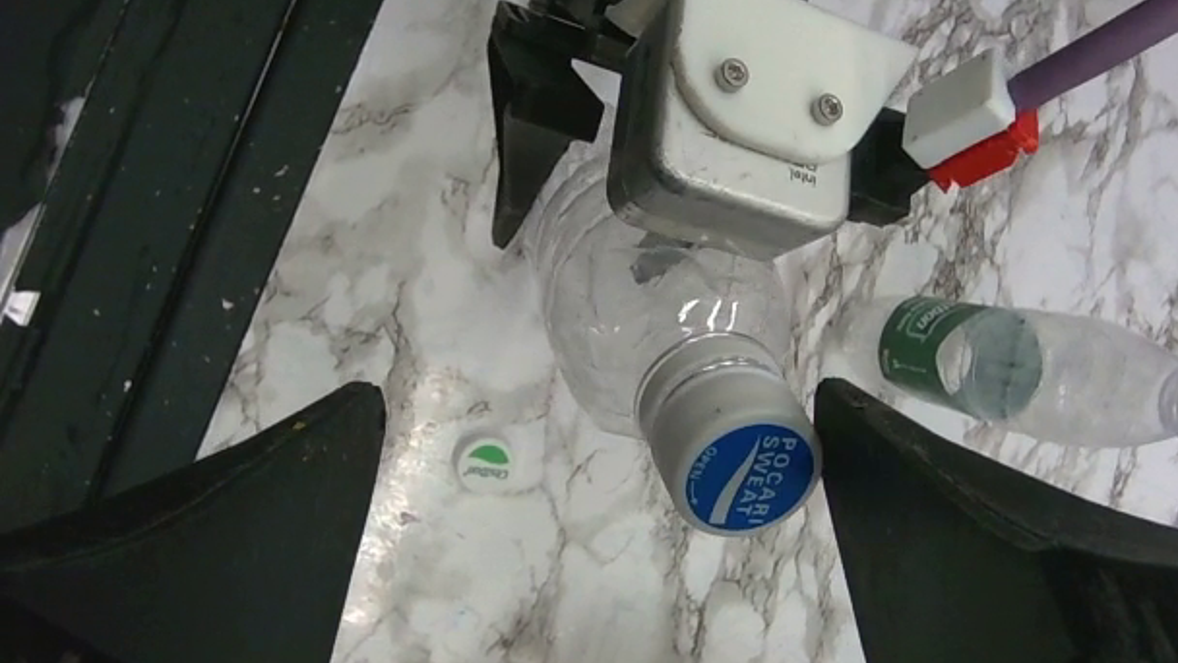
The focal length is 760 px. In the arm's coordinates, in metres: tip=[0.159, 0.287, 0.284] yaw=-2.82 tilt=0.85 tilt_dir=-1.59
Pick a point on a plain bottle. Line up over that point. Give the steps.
Plain bottle: at (1070, 380)
Spot straight below the gripper: (432, 299)
Offset right in the picture ≈ 0.253 m
Offset up in the picture ≈ -0.034 m
Picture right, in the arm's axes = (cos(yaw), sin(yaw)) = (cos(-2.82), sin(-2.82)) = (-0.949, -0.316)
Picture up, in the arm's axes = (-sin(yaw), cos(yaw)) = (0.316, -0.949)
Move = offset right × picture right + offset up × picture up = 0.253 × (-0.949, -0.316) + (-0.034) × (0.316, -0.949) = (-0.251, -0.048) m
New position = tip + move = (0.159, 0.287) + (-0.251, -0.048) = (-0.092, 0.239) m
Length of the move = √((-0.251)² + (-0.048)²) = 0.256 m
Lined up before moving (within 0.02 m)? 0.256 ≥ 0.02, so no
